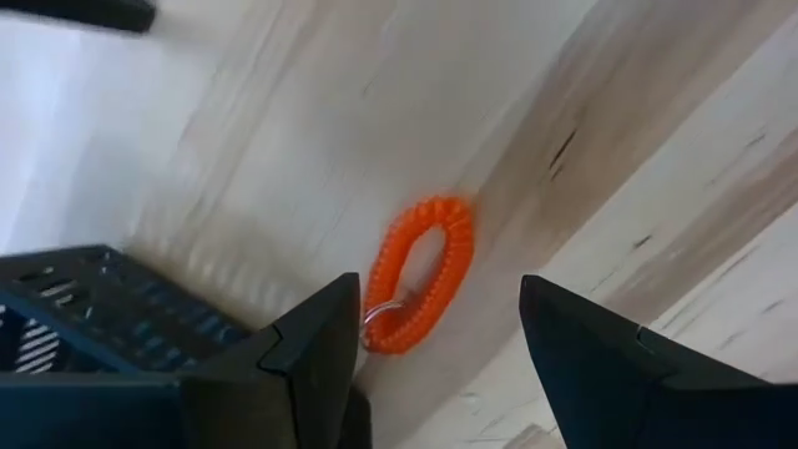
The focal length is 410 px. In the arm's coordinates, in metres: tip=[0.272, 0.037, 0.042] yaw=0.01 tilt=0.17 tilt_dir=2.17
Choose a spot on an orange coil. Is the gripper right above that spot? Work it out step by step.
Orange coil: pixel (400, 328)
Spot straight below the gripper: (440, 262)
Gap right in the image ≈ -0.013 m
Gap up in the image ≈ -0.025 m
Image right, in the arm's axes = (cos(yaw), sin(yaw)) = (cos(0.01), sin(0.01)) = (1.000, 0.010)
Image up, in the arm's axes = (-sin(yaw), cos(yaw)) = (-0.010, 1.000)
Move = gap right * image right + gap up * image up = -0.013 * (1.000, 0.010) + (-0.025) * (-0.010, 1.000) = (-0.013, -0.025) m
Goal = tip + move = (0.272, 0.037) + (-0.013, -0.025) = (0.259, 0.012) m
Distance to move = sqrt((-0.013)^2 + (-0.025)^2) = 0.028 m
Lined up (within 0.02 m)? 0.028 >= 0.02, so no
